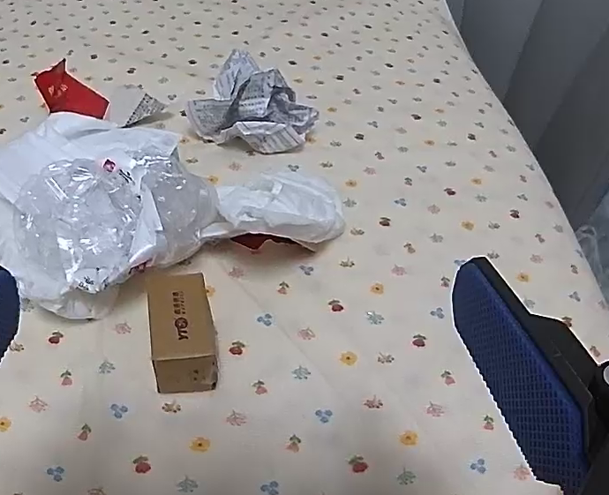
Which of pixel (x=0, y=490) and pixel (x=304, y=139) is the camera farther from?
Answer: Comparing pixel (x=0, y=490) with pixel (x=304, y=139), the object at greater depth is pixel (x=304, y=139).
Find the distance between pixel (x=532, y=246) and the camera.
Answer: In this image, the depth of pixel (x=532, y=246) is roughly 31.9 cm.
Based on this photo, what's the distance between pixel (x=346, y=201) and pixel (x=304, y=139)?
Answer: Pixel (x=304, y=139) lies at a distance from pixel (x=346, y=201) of about 6.6 cm.
what is distance of pixel (x=346, y=201) to the camera
Answer: The camera depth at pixel (x=346, y=201) is 33.6 cm.
What is the true 3D distance from pixel (x=151, y=446) to pixel (x=0, y=490)?
Answer: As the crow flies, pixel (x=151, y=446) to pixel (x=0, y=490) is 6.8 cm.
Which is further off, pixel (x=151, y=446) or pixel (x=116, y=108)?
Answer: Of pixel (x=151, y=446) and pixel (x=116, y=108), the camera is farther from pixel (x=116, y=108).
